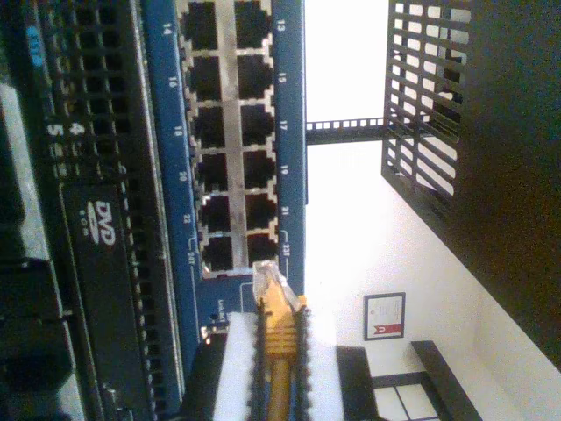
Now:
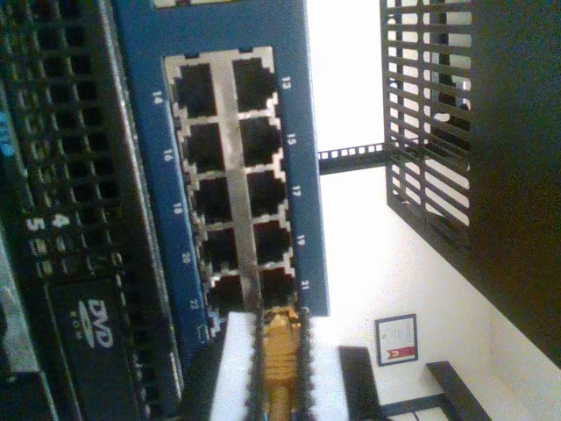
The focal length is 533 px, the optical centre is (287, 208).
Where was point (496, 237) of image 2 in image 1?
[477, 206]
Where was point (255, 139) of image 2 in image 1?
[250, 75]
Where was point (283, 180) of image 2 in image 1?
[272, 114]
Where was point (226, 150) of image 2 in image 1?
[224, 82]
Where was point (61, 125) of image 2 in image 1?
[83, 44]
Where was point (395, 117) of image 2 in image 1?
[396, 89]
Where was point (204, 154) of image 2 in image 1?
[204, 85]
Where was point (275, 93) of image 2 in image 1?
[270, 34]
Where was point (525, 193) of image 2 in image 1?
[506, 164]
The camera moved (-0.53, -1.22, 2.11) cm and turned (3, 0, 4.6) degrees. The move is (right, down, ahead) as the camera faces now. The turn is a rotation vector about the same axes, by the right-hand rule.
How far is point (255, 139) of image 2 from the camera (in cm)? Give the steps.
Same point in image 1: (250, 75)
Lens distortion: small
Without the rotation = (250, 75) rotated by (-3, 0, -4.6) degrees = (241, 108)
Shift in y = 108 - 139 = -31 px
Pixels from centre = 108 - 208 = -100 px
Depth = (focal length × move down - pixels from centre × move ahead) / shift = (533 × (-1.22) - (-100) × 2.11) / (-31) = (-650.26 - (-211)) / (-31) = -439.26 / (-31) = 14.2 cm
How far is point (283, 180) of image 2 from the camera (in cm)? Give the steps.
Same point in image 1: (272, 114)
Lens distortion: small
Without the rotation = (272, 114) rotated by (-3, 0, -4.6) degrees = (266, 144)
Shift in y = 144 - 180 = -36 px
Pixels from centre = 144 - 208 = -64 px
Depth = (focal length × move down - pixels from centre × move ahead) / shift = (533 × (-1.22) - (-64) × 2.11) / (-36) = (-650.26 - (-135.04)) / (-36) = -515.22 / (-36) = 14.3 cm
